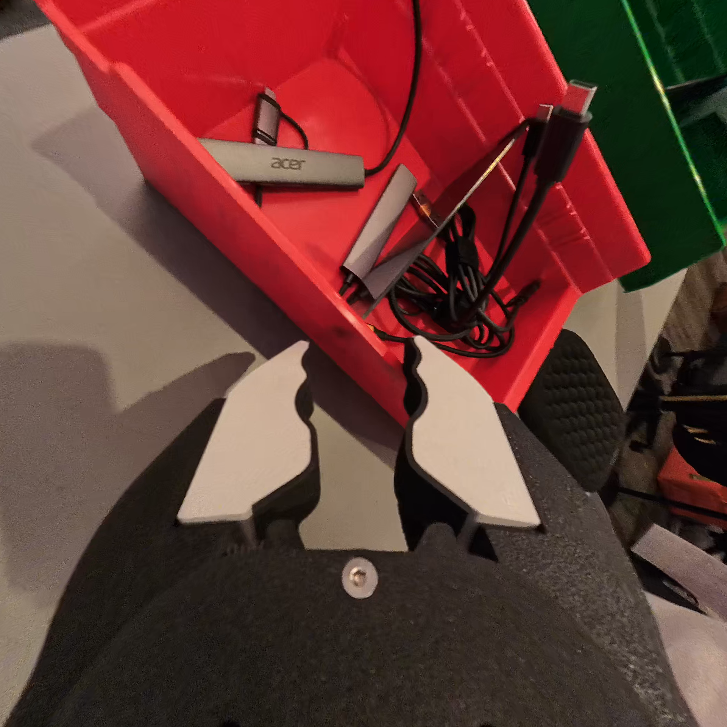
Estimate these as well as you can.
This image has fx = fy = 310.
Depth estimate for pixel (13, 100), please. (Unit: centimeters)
roughly 15.2cm
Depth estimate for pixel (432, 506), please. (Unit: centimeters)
roughly 6.9cm
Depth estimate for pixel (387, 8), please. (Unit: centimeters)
roughly 19.9cm
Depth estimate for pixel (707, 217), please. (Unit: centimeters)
roughly 23.5cm
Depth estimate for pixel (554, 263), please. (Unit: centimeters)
roughly 26.5cm
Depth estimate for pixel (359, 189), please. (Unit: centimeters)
roughly 23.8cm
